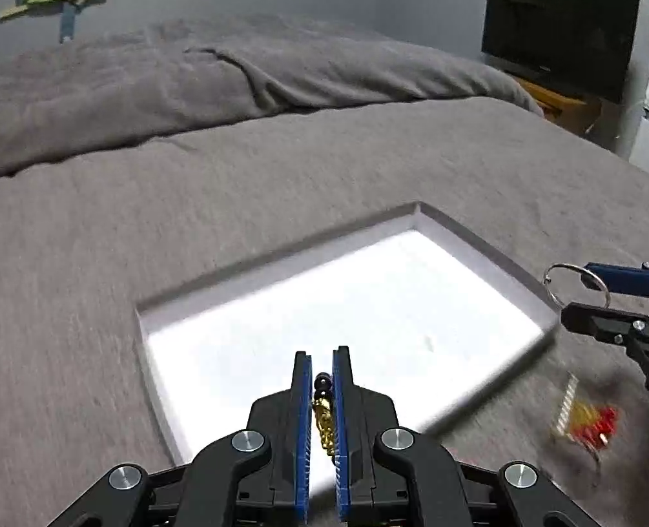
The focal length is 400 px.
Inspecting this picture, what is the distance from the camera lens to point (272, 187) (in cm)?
48.7

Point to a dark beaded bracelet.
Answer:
(321, 384)

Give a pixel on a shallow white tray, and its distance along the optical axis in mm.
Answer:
(414, 226), 408 mm

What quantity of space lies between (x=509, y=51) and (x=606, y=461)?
175.6 centimetres

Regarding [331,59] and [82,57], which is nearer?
[331,59]

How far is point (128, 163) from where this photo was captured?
54.3 centimetres

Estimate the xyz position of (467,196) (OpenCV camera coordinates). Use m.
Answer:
(0.184, -0.087, 0.484)

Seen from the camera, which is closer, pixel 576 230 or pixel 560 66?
pixel 576 230

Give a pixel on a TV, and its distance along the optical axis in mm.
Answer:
[559,29], 1176 mm

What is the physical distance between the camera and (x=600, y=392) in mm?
244

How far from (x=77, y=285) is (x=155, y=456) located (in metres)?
0.207

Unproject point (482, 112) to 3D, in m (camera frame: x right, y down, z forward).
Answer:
(0.345, -0.332, 0.780)

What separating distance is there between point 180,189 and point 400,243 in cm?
28.7

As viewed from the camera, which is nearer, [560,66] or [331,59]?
[331,59]

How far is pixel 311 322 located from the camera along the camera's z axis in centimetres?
31.5

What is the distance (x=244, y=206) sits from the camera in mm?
452

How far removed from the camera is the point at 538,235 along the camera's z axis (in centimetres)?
41.7

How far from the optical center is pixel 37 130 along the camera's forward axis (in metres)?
0.529

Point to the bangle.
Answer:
(578, 284)

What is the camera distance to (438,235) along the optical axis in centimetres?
38.8

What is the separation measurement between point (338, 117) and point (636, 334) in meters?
0.635
